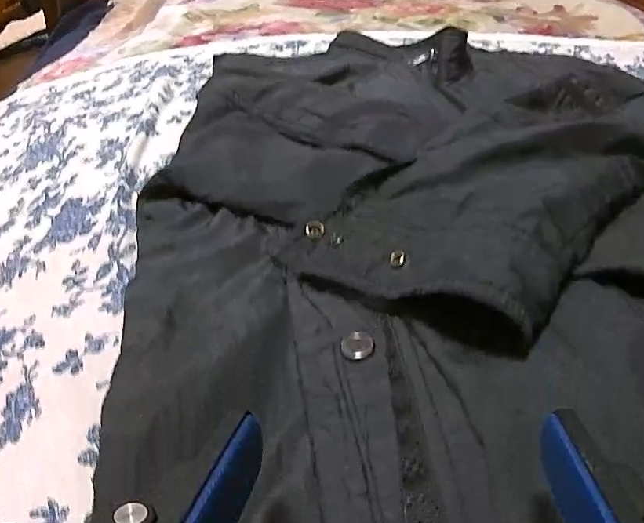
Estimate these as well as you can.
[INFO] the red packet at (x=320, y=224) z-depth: not visible
[INFO] sensor-to-bed at (x=20, y=274) distance: 281 millimetres
[INFO] distance from pixel (x=378, y=36) to pixel (x=511, y=16): 352 millimetres
[INFO] closest between pixel (x=435, y=87) and pixel (x=474, y=253): pixel (x=474, y=253)
